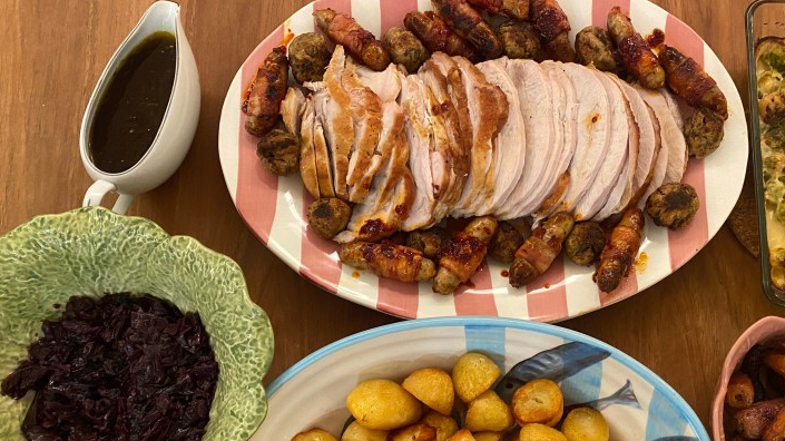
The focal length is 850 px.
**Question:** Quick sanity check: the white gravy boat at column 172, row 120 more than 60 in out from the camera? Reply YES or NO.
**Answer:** NO

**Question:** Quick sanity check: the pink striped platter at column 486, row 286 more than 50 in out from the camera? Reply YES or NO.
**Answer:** NO

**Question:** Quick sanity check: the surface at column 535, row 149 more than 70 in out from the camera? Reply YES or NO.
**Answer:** NO

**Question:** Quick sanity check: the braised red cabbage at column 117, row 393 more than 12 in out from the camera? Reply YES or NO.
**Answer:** YES

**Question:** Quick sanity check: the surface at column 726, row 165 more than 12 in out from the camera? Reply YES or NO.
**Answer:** YES

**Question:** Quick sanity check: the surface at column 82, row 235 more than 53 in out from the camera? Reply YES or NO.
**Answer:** NO

